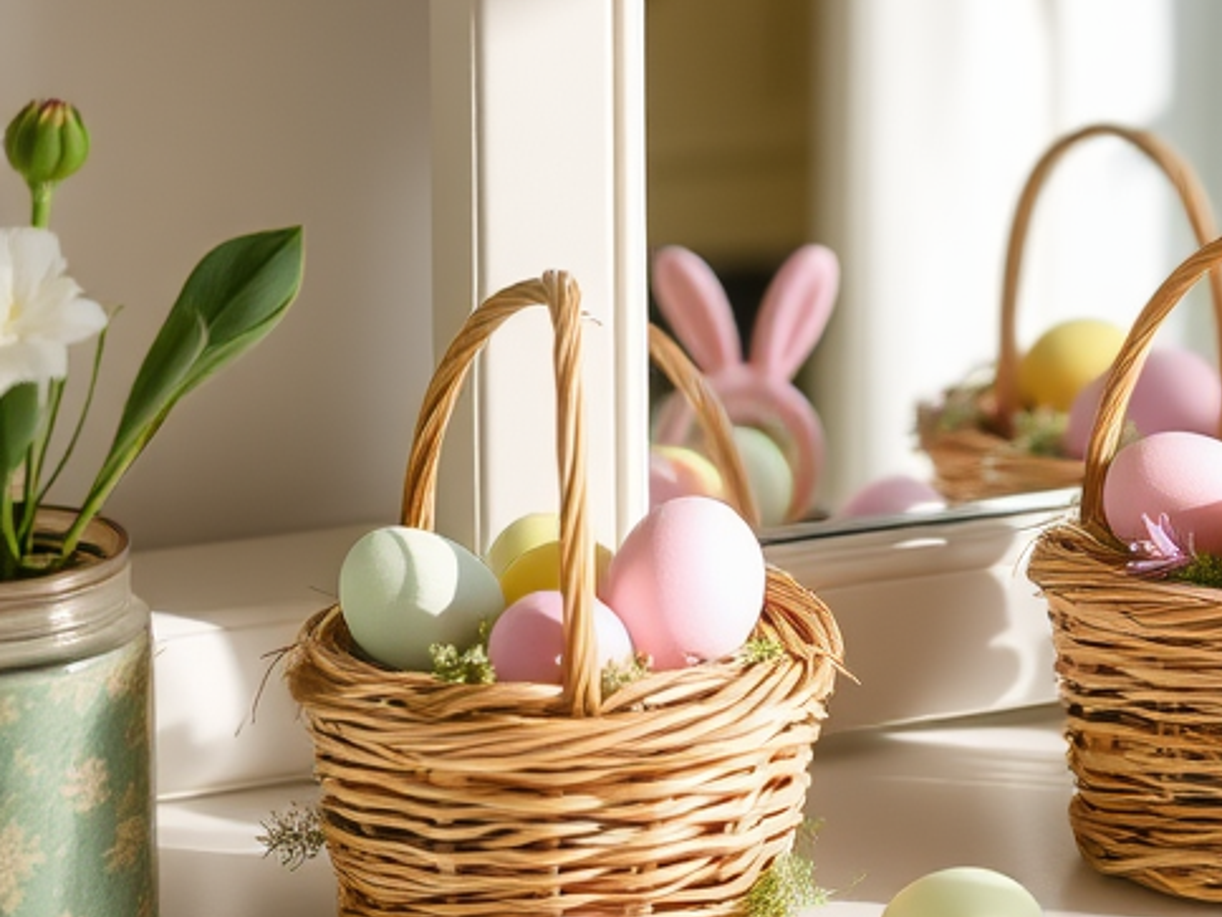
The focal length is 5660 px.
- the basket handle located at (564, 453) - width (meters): 0.13
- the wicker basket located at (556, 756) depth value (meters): 1.65
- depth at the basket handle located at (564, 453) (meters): 1.63
